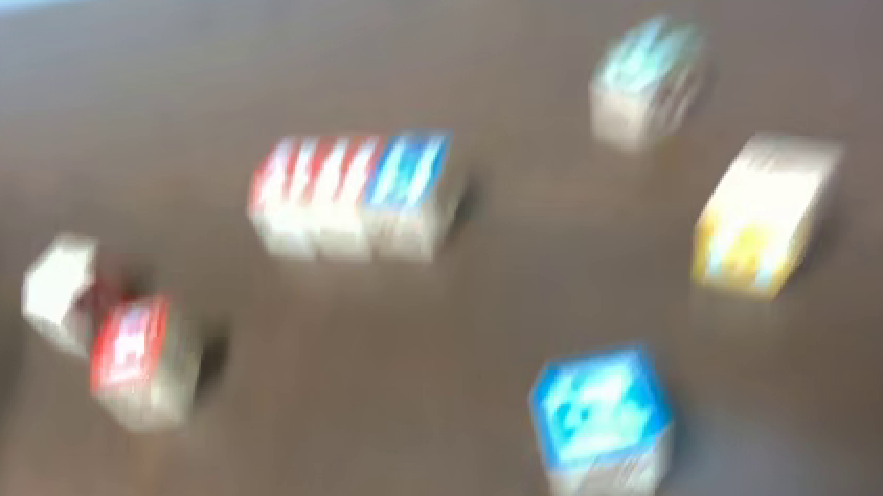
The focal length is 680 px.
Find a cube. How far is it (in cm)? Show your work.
Location: (649, 74)
Edge pixels: (603, 59), (689, 106)
Span in pixels = √((689 - 603)² + (106 - 59)²) = 98 px
True span ≈ 4.4 cm
Distance from the camera = focal length × true span / span in pixels = 680 × 4.4 / 98 = 30.5 cm
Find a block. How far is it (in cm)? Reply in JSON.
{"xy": [603, 419], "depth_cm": 19.2}
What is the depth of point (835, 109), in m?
0.29
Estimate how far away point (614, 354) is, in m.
0.24
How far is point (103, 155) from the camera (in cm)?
46.1
